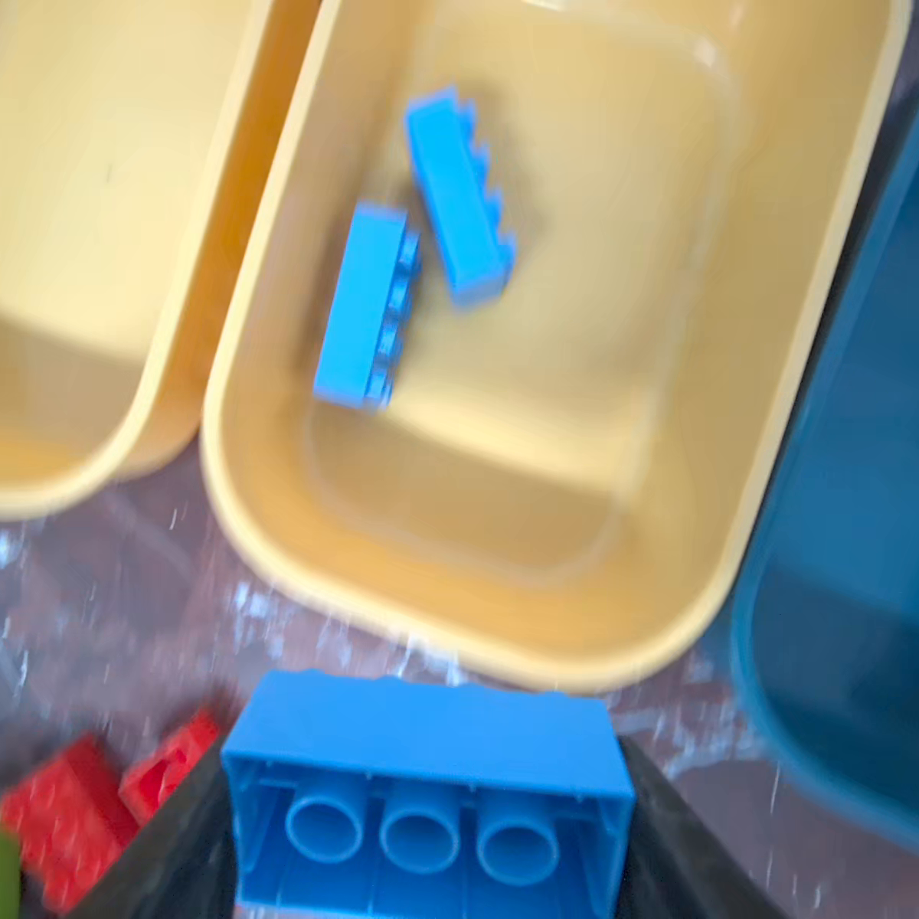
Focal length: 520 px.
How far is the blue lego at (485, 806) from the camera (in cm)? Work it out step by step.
Real size ≈ 5.1 cm
Opposite edges: (231, 785), (630, 818)
Apparent size = √((630 - 231)² + (818 - 785)²) = 400 px
Depth = focal length · real size / apparent size = 520 · 5.1 / 400 = 6.6 cm
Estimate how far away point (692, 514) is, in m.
0.17
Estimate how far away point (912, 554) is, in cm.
20.7
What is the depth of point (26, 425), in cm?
22.1
